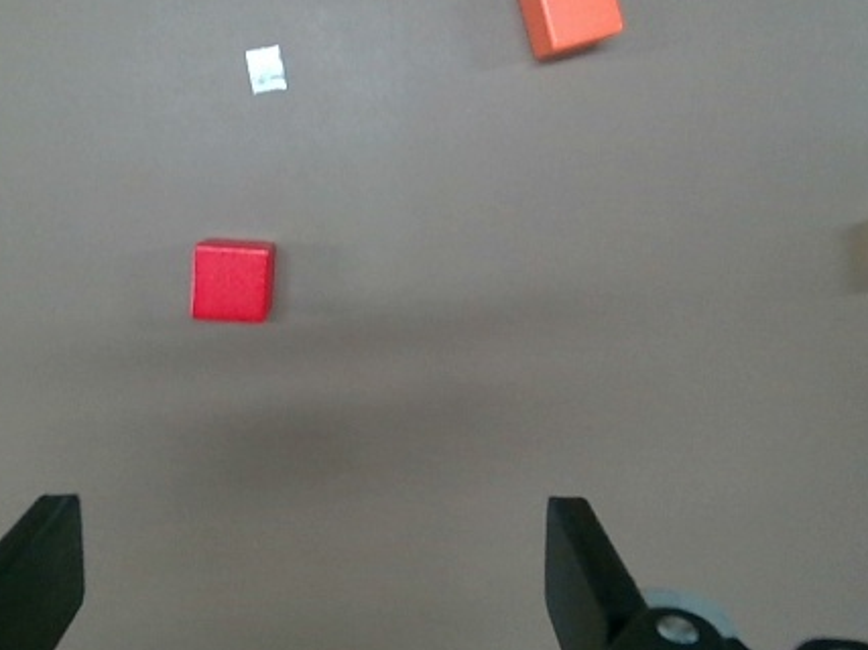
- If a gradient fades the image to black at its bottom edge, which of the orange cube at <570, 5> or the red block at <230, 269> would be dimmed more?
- The red block
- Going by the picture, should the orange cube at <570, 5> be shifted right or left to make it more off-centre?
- Right
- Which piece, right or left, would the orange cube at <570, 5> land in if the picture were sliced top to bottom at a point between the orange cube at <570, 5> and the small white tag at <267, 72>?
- Right
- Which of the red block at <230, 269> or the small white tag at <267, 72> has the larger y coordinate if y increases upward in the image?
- The small white tag
